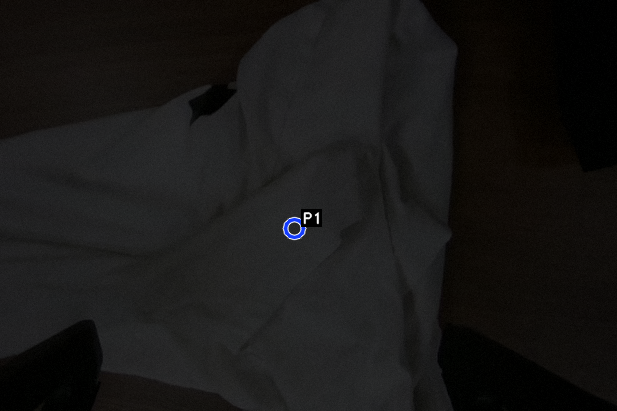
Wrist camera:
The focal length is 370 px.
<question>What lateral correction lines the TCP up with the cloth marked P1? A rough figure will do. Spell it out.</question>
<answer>right ten millimetres</answer>
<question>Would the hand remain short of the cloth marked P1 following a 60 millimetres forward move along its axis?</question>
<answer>yes</answer>
